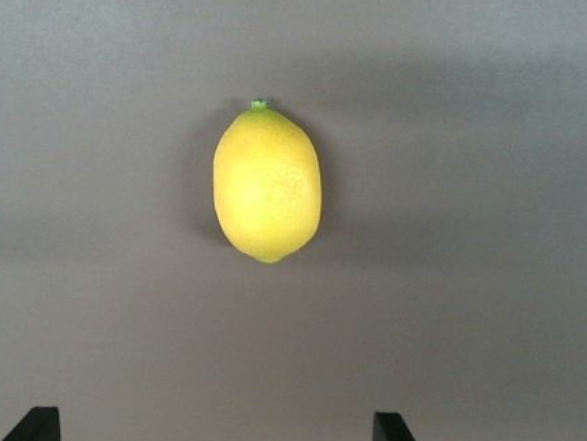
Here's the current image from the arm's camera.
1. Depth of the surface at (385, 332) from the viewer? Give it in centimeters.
38.7 centimeters.
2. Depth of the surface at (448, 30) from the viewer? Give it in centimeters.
32.6 centimeters.
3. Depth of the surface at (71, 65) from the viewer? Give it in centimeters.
31.0 centimeters.
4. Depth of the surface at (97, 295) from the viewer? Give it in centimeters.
35.7 centimeters.
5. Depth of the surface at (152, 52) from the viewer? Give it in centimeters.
31.3 centimeters.
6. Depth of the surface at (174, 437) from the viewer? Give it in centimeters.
40.0 centimeters.
